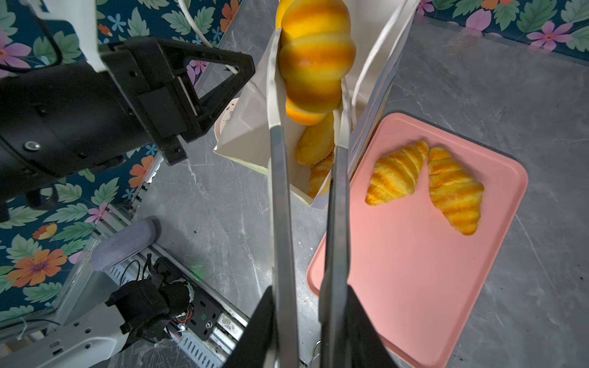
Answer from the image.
ridged croissant in view:
yep
gripper advance to level with the pink tray at pixel column 414, row 270:
203 millimetres
